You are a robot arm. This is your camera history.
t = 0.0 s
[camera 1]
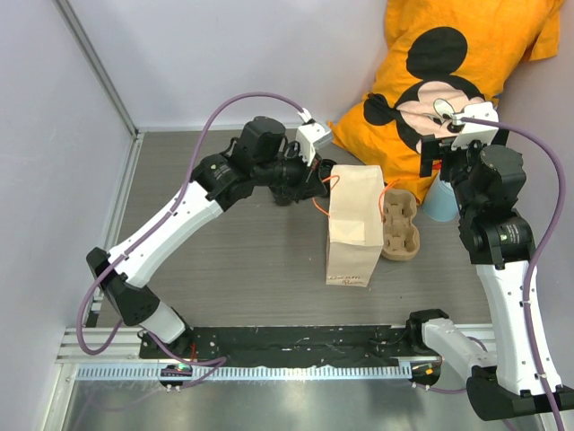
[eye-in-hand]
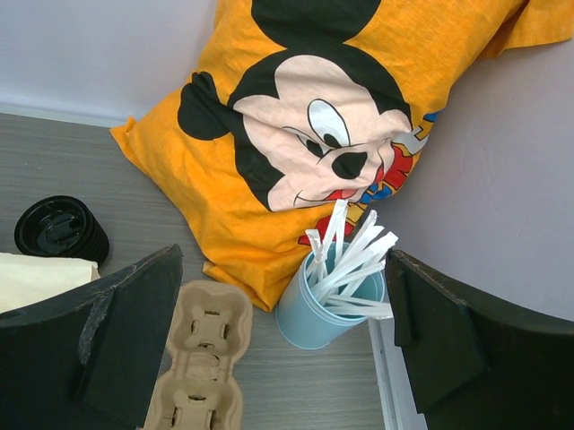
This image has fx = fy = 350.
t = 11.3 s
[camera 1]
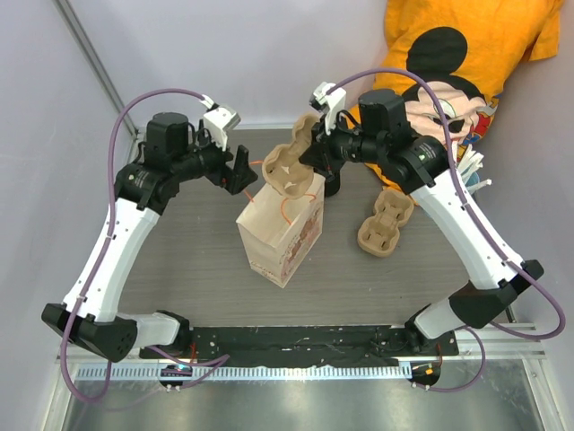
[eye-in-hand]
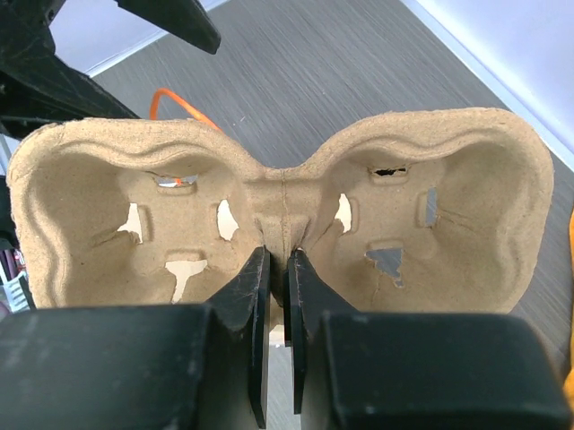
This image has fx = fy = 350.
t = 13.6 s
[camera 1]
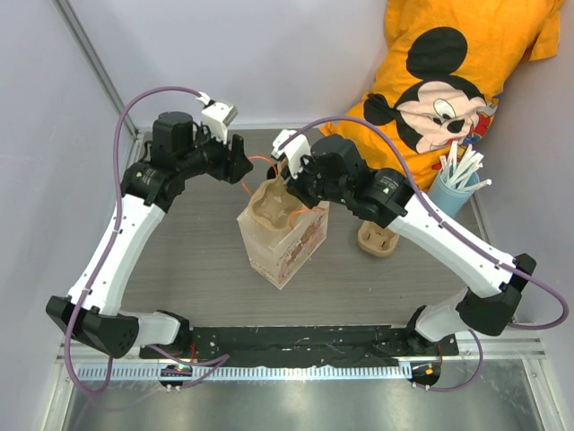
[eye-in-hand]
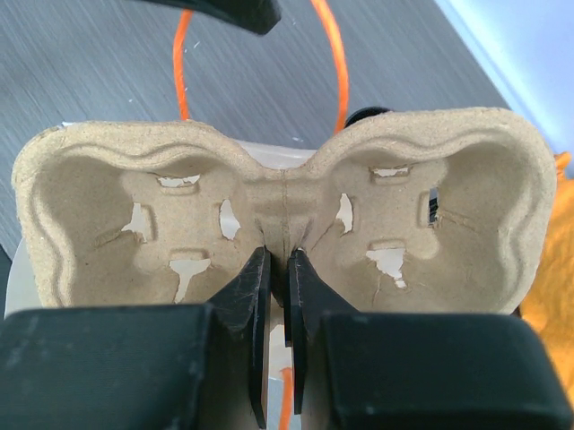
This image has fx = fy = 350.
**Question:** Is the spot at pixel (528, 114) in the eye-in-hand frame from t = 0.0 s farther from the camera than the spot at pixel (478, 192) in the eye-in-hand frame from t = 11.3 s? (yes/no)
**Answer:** Yes

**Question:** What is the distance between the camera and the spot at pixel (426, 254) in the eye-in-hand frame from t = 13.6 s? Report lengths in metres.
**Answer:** 0.177 meters

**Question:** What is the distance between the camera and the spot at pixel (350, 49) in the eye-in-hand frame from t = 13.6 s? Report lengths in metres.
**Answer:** 0.519 meters

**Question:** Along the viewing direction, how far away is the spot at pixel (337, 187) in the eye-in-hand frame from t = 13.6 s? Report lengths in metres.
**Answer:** 0.151 meters

